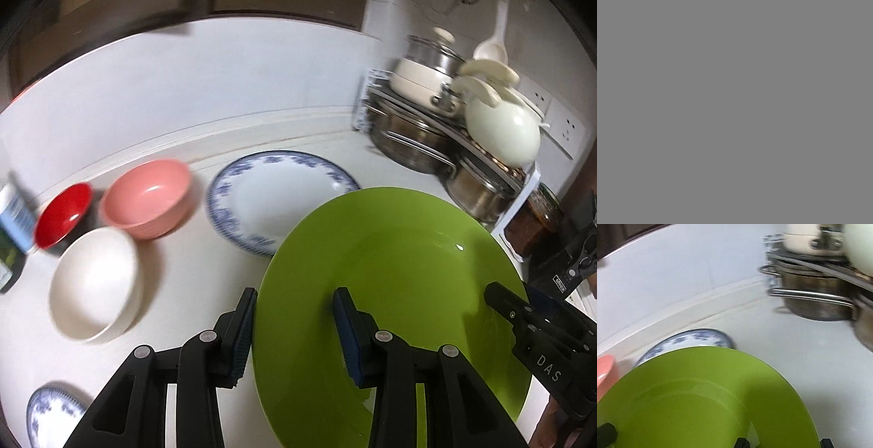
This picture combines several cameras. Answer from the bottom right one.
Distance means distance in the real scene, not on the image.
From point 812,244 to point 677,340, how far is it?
1.044 ft

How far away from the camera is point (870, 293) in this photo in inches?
10.07

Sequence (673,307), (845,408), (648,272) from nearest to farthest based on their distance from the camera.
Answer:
1. (845,408)
2. (648,272)
3. (673,307)

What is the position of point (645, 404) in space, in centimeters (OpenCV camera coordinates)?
(-8.5, 5.6, 16.9)

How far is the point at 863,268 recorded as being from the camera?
0.749ft

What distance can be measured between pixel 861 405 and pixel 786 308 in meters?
0.294

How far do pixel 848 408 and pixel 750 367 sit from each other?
6.13 inches

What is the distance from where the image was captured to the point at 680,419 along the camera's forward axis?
0.148m

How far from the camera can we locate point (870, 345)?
0.283m

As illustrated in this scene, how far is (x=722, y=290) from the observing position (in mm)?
502

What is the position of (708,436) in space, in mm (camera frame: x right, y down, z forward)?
(-21, 67, 130)

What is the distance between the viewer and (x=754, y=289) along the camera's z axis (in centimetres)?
51.6

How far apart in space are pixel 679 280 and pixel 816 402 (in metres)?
0.387

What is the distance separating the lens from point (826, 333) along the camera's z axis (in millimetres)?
354

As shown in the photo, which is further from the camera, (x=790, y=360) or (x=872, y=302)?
(x=790, y=360)

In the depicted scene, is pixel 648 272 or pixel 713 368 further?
pixel 648 272

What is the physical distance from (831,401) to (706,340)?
0.844 ft

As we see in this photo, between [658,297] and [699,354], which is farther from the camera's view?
[658,297]

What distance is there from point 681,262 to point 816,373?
36.6 centimetres

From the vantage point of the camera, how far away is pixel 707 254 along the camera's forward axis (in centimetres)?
44.9

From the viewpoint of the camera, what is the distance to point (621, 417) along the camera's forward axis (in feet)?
0.537

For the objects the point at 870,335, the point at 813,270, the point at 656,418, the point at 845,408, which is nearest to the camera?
the point at 656,418

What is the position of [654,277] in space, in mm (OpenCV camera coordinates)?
(-185, -139, 431)
